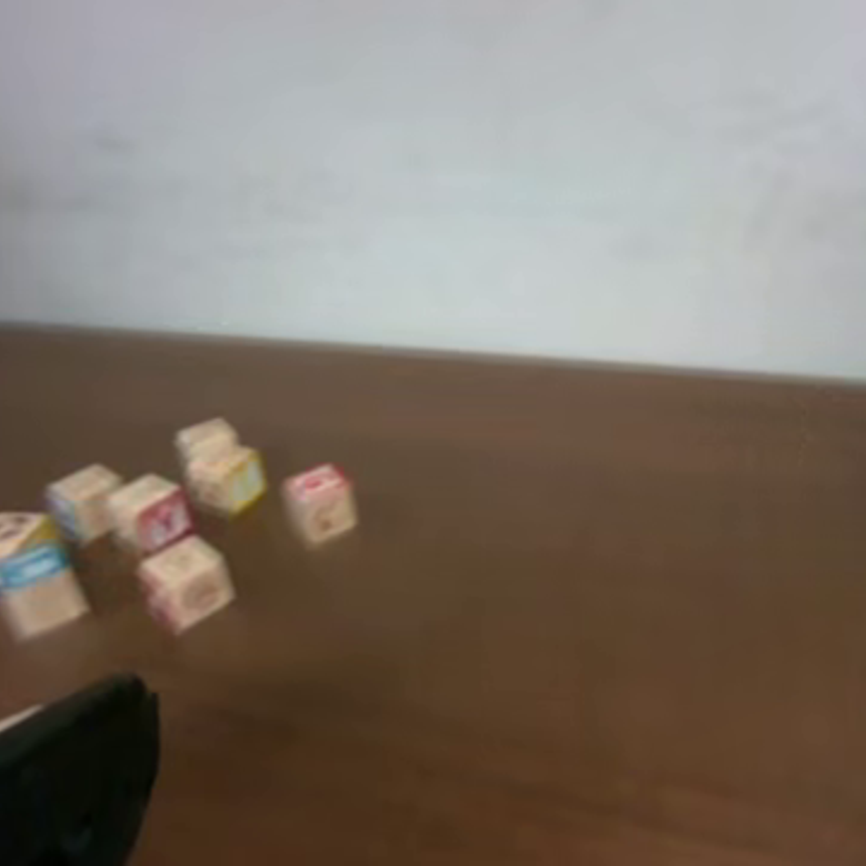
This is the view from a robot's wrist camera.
(1) distance from camera to the soccer-ball block at (186, 580)? (in cm) Roughly is fine. Number only.
Solution: 38
(2) Please check if the soccer-ball block at (186, 580)'s width goes beyond 9 cm. (Y/N)
Solution: N
